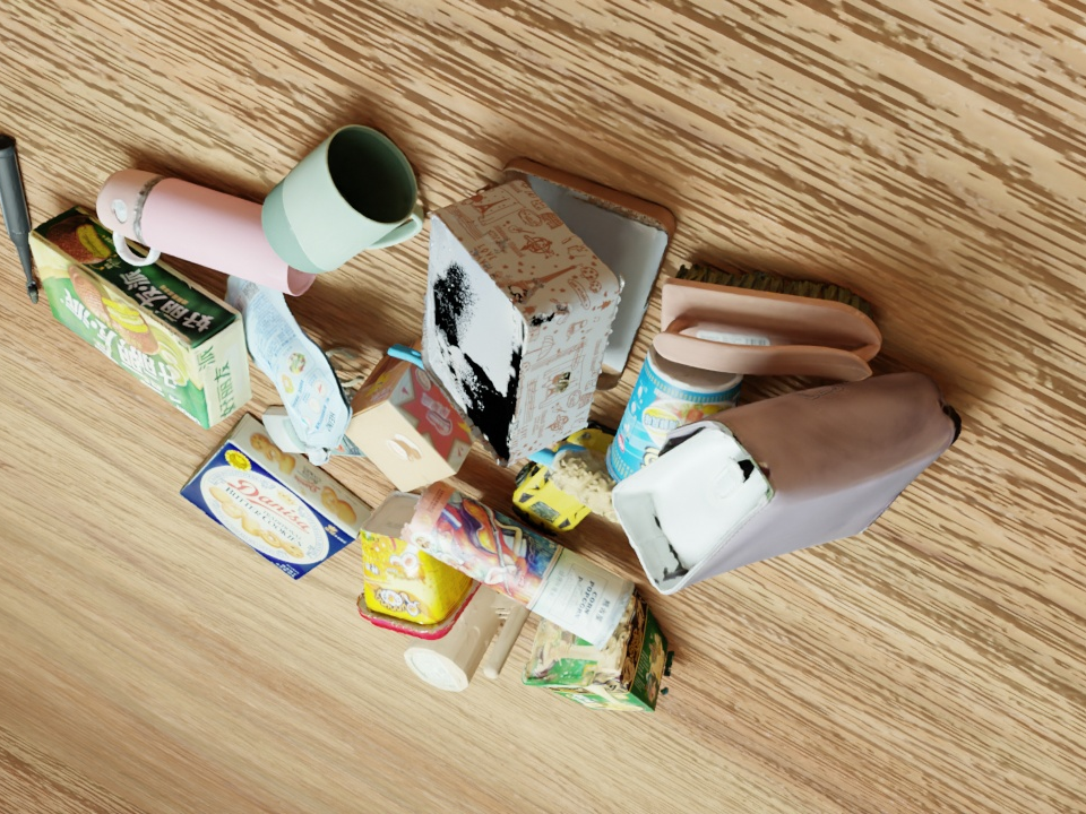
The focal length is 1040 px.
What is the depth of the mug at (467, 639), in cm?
115.0
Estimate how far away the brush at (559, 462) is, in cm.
85.9
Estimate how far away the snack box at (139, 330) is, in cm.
99.1
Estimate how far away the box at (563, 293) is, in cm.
78.0
